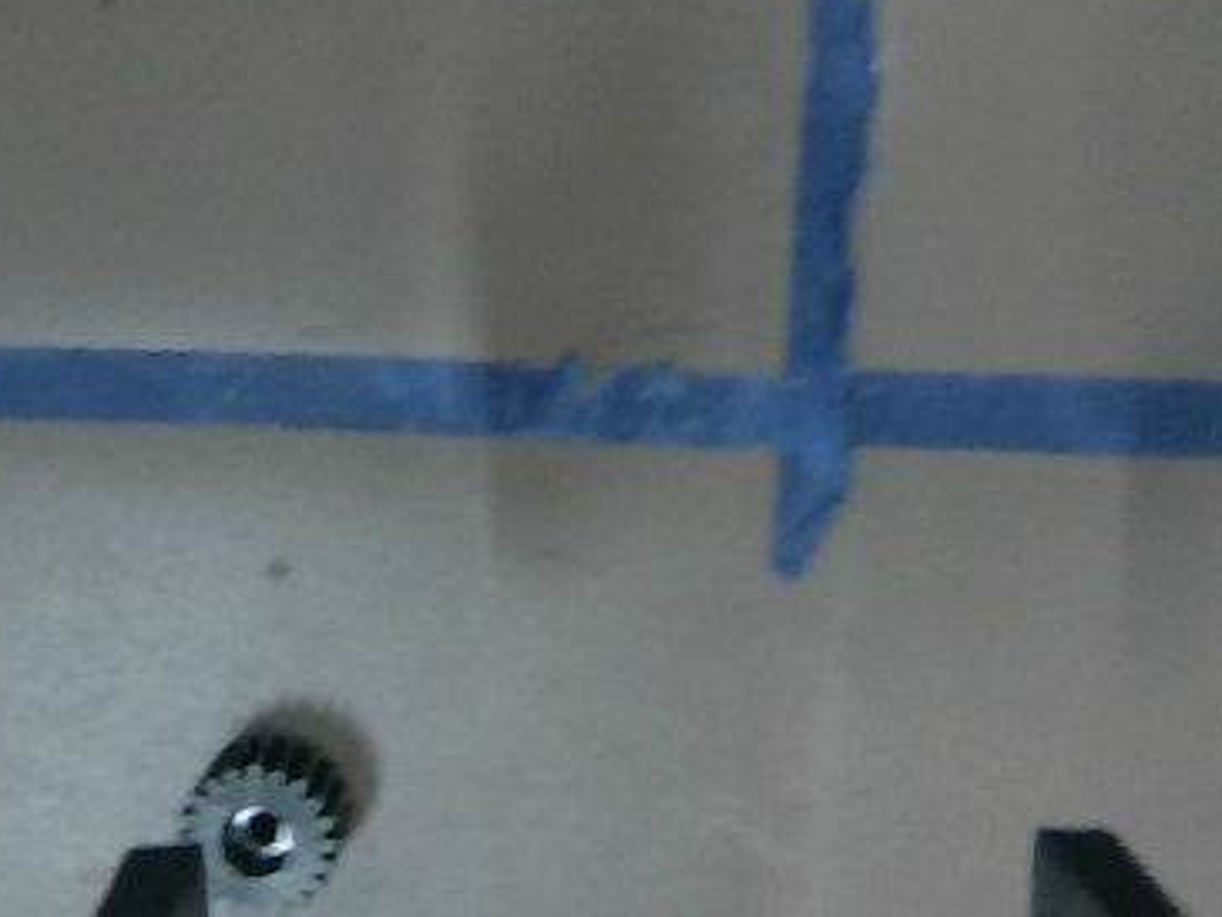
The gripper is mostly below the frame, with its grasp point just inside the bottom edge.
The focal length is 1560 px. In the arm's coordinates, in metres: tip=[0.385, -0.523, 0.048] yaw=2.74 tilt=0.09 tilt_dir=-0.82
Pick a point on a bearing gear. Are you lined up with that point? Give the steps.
Bearing gear: at (263, 821)
Where the gripper would land: (616, 727)
Error right in the image: about -0.049 m
Error up in the image: about -0.013 m
Image right, in the arm's axes = (cos(yaw), sin(yaw)) = (cos(2.74), sin(2.74)) = (-0.920, 0.391)
Image up, in the arm's axes = (-sin(yaw), cos(yaw)) = (-0.391, -0.920)
Move = error right * image right + error up * image up = -0.049 * (-0.920, 0.391) + (-0.013) * (-0.391, -0.920) = (0.050, -0.007) m
Target = tip + move = (0.385, -0.523) + (0.050, -0.007) = (0.435, -0.530) m
Length of the move = sqrt(0.050^2 + (-0.007)^2) = 0.050 m
Lined up (within 0.02 m)? 0.050 >= 0.02, so no
